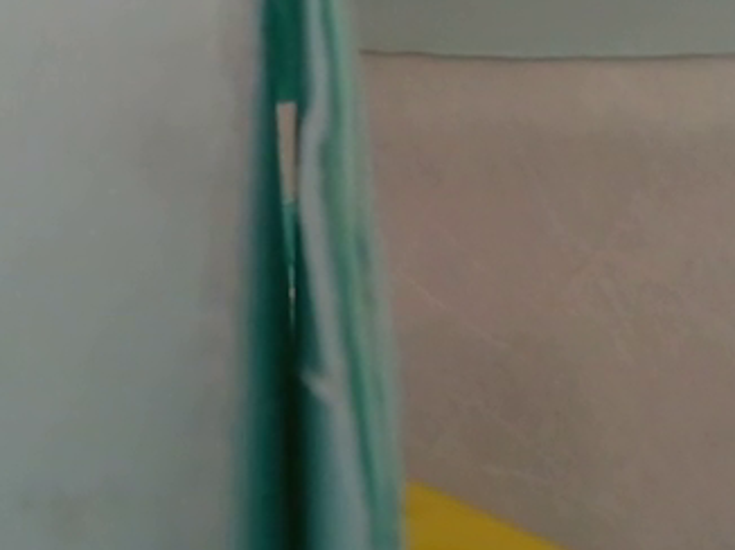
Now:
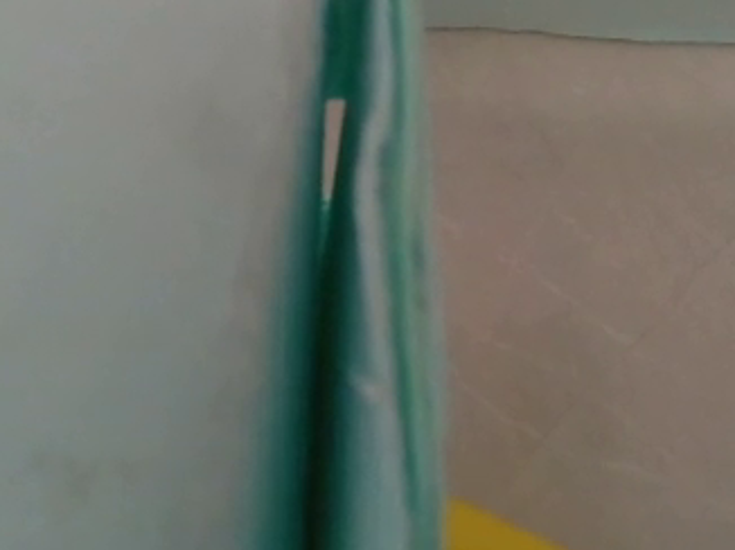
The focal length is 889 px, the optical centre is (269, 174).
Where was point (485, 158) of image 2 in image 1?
[367, 176]
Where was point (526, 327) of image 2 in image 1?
[409, 339]
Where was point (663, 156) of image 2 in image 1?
[535, 167]
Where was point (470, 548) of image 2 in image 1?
on the gripper
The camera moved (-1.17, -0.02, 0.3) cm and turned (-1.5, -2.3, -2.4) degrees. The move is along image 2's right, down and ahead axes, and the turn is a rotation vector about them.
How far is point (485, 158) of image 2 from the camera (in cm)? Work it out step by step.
Same point in image 1: (367, 176)
Lens distortion: small
With the camera's turn undone = (367, 176) rotated by (1.5, 2.3, 2.4) degrees = (404, 158)
Disparity in x = 404 - 485 = -81 px
Pixels from centre = 404 - 269 = 135 px
Depth = (focal length · move right - pixels from centre · move ahead) / disparity = (889 · (-1.17) - 135 · 0.3) / (-81) = (-1040.13 - 40.5) / (-81) = -1080.63 / (-81) = 13.3 cm
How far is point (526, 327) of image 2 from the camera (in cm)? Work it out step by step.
Same point in image 1: (409, 339)
Lens distortion: small
With the camera's turn undone = (409, 339) rotated by (1.5, 2.3, 2.4) degrees = (438, 323)
Disparity in x = 438 - 526 = -88 px
Pixels from centre = 438 - 269 = 169 px
Depth = (focal length · move right - pixels from centre · move ahead) / disparity = (889 · (-1.17) - 169 · 0.3) / (-88) = (-1040.13 - 50.7) / (-88) = -1090.83 / (-88) = 12.4 cm
